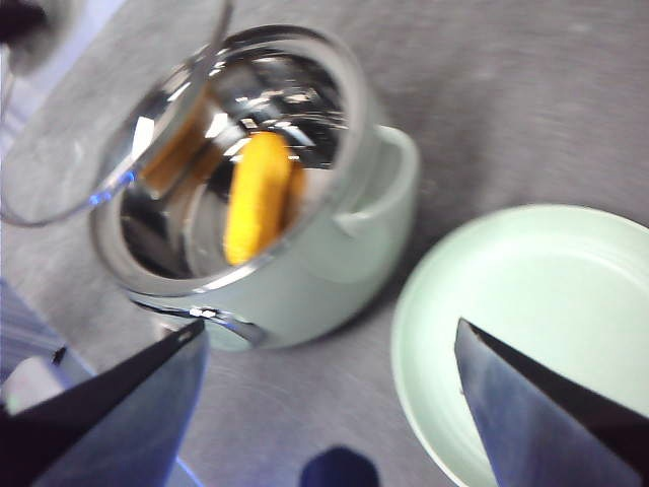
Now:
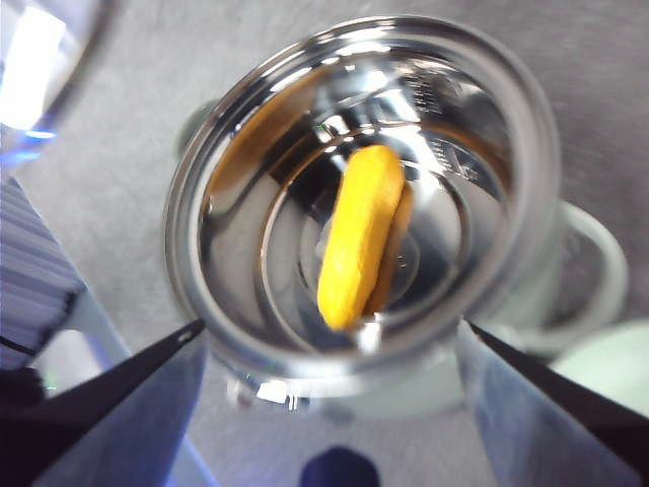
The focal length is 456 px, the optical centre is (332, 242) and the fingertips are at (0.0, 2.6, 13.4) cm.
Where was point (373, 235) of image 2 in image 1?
[267, 197]
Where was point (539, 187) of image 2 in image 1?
[358, 114]
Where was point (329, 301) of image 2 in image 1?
[235, 252]
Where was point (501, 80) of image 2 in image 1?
[328, 56]
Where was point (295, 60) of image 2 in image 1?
[182, 76]
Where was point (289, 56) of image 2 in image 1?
[176, 73]
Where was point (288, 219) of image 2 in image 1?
[207, 208]
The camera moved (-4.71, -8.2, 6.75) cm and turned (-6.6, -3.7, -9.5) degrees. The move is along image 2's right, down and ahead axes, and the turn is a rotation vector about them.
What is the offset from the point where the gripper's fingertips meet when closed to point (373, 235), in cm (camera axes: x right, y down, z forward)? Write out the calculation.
Same point in image 1: (267, 197)
Lens distortion: small
Corrected for the turn = (267, 197) rotated by (6.6, 3.7, 9.5) degrees = (309, 136)
Parallax in y = 136 − 235 = -99 px
Pixels from centre = 136 − 242 = -106 px
Depth = (focal length × move down − pixels from centre × move ahead) / parallax = (456 × (-8.2) − (-106) × 6.75) / (-99) = (-3739.2 − (-715.5)) / (-99) = -3023.7 / (-99) = 30.5 cm
Right of the camera = (x − centre x) × depth / focal length = (373 − 332) × 30.5 / 456 = 2.7 cm
Down from the camera = (y − centre y) × depth / focal length = (235 − 242) × 30.5 / 456 = -0.5 cm
From the fingertips = (right, down, depth) − fingertips = (2.7, -0.5, 30.5) − (0.0, 2.6, 13.4) = (2.7, -3.1, 17.1) cm
Would the fingertips close on that exact spot? no
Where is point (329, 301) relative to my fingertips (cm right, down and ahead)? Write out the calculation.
Same point in image 1: (235, 252)
Lens distortion: small
Corrected for the turn = (235, 252) rotated by (6.6, 3.7, 9.5) degrees = (269, 186)
Parallax in y = 186 − 301 = -115 px
Pixels from centre = 186 − 242 = -56 px
Depth = (focal length × move down − pixels from centre × move ahead) / parallax = (456 × (-8.2) − (-56) × 6.75) / (-115) = (-3739.2 − (-378)) / (-115) = -3361.2 / (-115) = 29.2 cm
Right of the camera = (x − centre x) × depth / focal length = (329 − 332) × 29.2 / 456 = -0.2 cm
Down from the camera = (y − centre y) × depth / focal length = (301 − 242) × 29.2 / 456 = 3.8 cm
From the fingertips = (right, down, depth) − fingertips = (-0.2, 3.8, 29.2) − (0.0, 2.6, 13.4) = (-0.2, 1.2, 15.8) cm
Would the fingertips close on that exact spot? no
